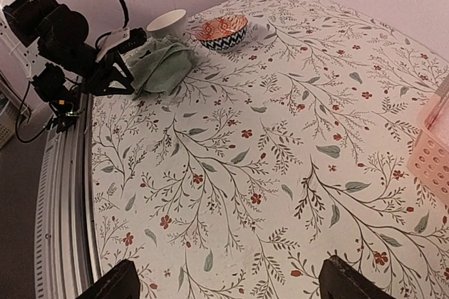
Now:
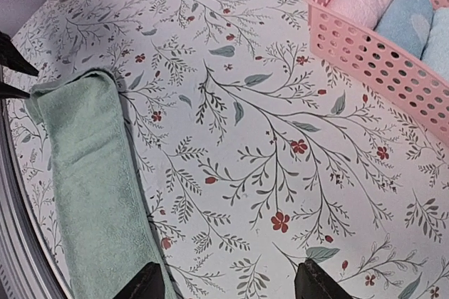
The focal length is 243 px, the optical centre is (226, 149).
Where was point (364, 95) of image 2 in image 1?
[444, 216]
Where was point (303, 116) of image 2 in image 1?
[390, 230]
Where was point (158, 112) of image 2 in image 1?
[258, 195]
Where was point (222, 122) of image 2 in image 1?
[319, 221]
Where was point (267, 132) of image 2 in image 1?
[357, 240]
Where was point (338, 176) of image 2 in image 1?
[407, 290]
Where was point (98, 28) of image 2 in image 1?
[205, 87]
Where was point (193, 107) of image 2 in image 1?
[294, 200]
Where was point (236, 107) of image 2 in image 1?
[334, 210]
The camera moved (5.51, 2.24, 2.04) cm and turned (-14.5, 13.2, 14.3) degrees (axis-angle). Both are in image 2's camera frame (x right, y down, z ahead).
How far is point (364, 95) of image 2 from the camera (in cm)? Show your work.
Same point in image 1: (444, 216)
Lens distortion: too large to triangulate
Depth ≈ 23.4 cm
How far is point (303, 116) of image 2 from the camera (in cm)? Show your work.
Same point in image 1: (390, 230)
Lens distortion: too large to triangulate
Depth ≈ 24.1 cm
